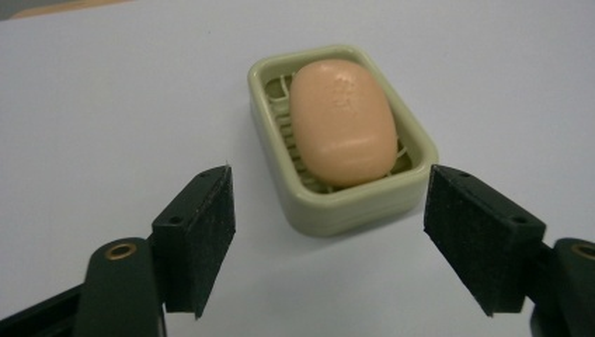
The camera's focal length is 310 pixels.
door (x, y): Can't see any door.
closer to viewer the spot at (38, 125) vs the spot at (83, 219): The spot at (83, 219).
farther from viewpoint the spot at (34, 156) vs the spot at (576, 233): The spot at (34, 156).
